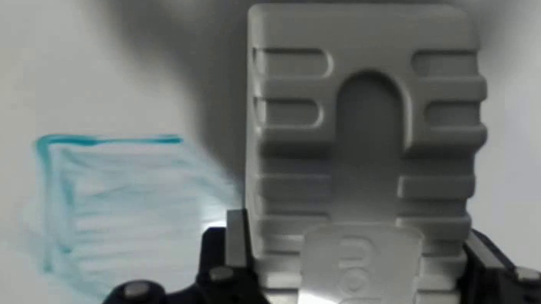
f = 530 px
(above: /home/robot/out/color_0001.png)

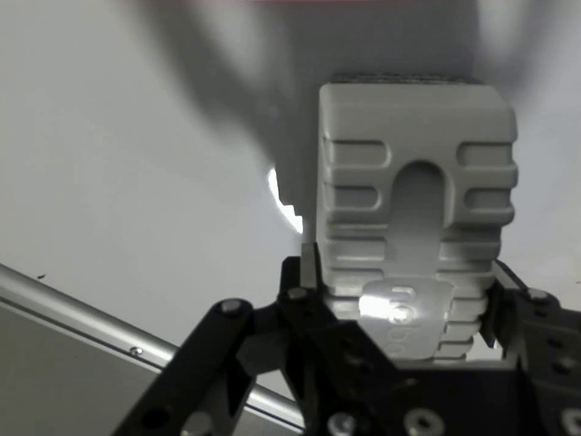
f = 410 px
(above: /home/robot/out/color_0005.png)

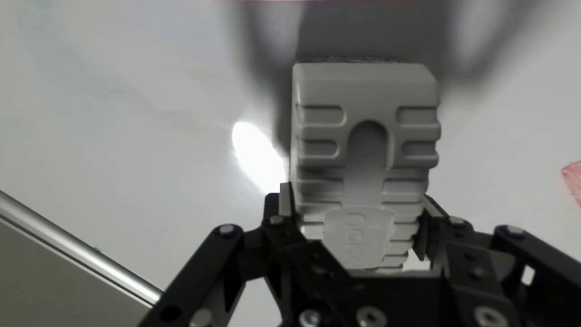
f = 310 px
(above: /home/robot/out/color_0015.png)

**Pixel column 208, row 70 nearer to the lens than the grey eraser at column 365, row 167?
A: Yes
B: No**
B

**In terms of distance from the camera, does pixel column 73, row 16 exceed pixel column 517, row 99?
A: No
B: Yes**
A

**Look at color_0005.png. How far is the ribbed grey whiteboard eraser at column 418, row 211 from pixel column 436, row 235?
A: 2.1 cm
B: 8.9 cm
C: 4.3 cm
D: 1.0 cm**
D

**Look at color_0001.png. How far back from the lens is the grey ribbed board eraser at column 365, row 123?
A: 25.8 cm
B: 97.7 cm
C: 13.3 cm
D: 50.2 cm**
C

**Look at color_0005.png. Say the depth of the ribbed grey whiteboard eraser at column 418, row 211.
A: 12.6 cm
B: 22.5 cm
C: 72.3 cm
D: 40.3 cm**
A

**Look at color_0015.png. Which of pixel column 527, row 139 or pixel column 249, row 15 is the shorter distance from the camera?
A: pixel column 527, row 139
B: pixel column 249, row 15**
B

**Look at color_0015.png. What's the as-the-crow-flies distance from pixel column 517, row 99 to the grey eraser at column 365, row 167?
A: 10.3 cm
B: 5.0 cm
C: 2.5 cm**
A

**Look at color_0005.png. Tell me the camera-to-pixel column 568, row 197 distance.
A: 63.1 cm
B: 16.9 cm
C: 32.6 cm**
B

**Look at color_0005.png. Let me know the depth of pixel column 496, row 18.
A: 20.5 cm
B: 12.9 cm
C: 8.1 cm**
B

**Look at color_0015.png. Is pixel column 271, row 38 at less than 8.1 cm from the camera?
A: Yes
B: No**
B

